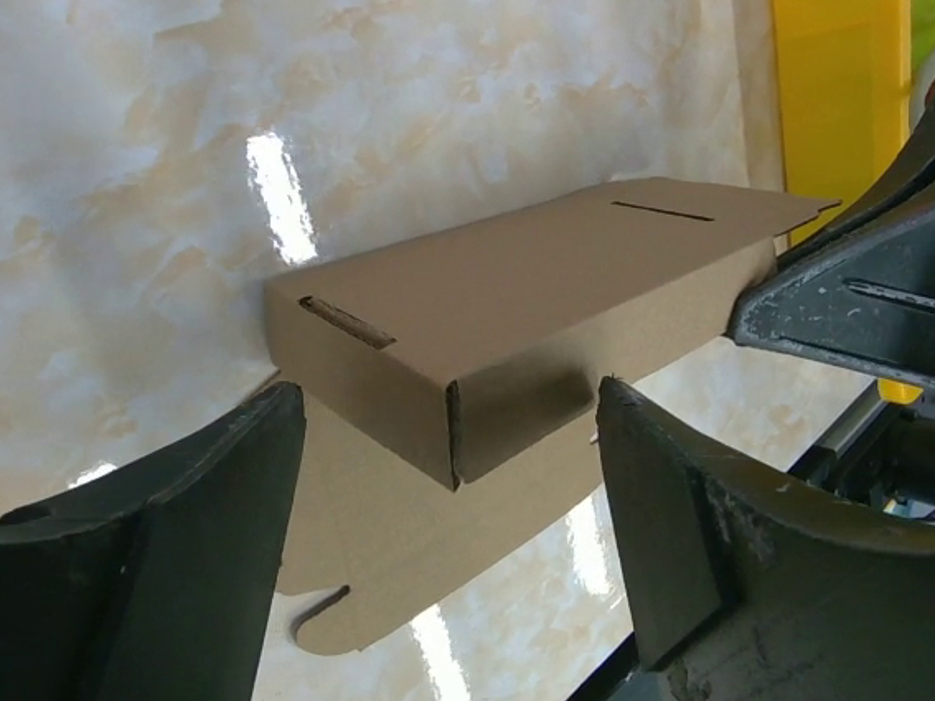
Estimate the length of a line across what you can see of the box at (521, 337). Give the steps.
Physical size ≈ 13.7 cm
Edge pixels: (316, 397), (773, 266)
Apparent size = sqrt((773 - 316)^2 + (397 - 266)^2) = 475 px
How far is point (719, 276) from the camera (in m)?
0.176
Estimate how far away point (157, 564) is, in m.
0.077
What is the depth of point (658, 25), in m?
0.271
